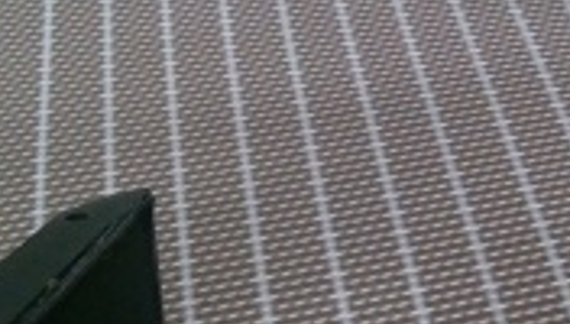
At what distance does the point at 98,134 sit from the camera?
146 millimetres

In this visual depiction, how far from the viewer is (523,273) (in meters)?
0.119

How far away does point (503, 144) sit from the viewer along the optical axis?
134mm

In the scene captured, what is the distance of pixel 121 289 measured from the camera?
0.275 ft

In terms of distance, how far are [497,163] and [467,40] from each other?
3.2cm

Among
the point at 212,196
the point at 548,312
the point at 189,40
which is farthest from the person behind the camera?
the point at 189,40

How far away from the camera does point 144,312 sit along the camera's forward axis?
90 mm

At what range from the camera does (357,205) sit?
0.428 ft

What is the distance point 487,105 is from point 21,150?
3.65 inches

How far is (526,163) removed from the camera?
13.1cm

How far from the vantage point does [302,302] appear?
0.397 feet

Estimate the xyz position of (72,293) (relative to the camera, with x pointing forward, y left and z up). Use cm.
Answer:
(7.4, 2.1, -1.3)

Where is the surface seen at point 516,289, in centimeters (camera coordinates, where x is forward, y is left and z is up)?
(11.7, -4.0, -2.2)

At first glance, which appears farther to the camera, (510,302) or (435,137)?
(435,137)

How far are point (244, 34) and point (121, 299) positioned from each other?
8.7 centimetres

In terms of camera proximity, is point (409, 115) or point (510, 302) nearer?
point (510, 302)

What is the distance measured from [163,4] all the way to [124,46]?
0.047 ft
